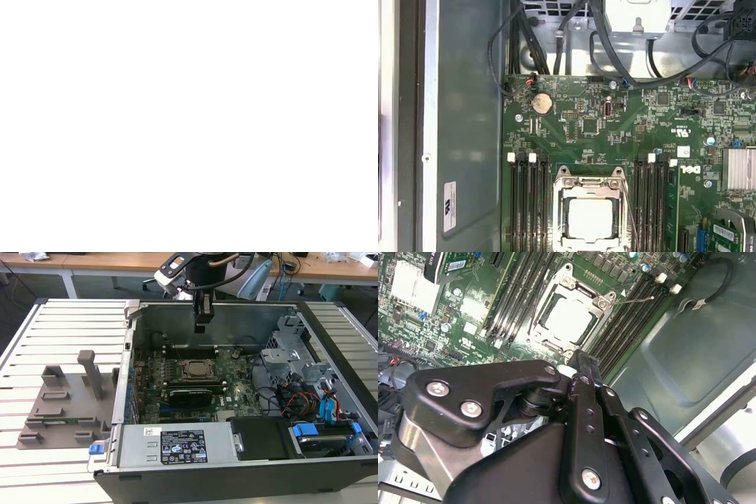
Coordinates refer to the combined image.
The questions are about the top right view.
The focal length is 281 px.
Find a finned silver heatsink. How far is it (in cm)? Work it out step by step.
Position in the image: (746, 168)
Endpoints: (746, 189), (747, 148)
Apparent size = √((747 - 746)² + (189 - 148)²) = 41 px
True size ≈ 4.2 cm
Depth = focal length · true size / apparent size = 281 · 4.2 / 41 = 28.8 cm
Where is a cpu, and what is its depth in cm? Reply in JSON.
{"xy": [589, 219], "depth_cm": 28.3}
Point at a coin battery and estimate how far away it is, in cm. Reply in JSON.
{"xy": [541, 102], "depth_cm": 28.1}
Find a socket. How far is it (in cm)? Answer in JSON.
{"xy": [560, 203], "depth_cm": 28.8}
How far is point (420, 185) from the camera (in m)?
0.14
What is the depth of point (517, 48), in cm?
30.0
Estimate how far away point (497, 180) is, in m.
0.28
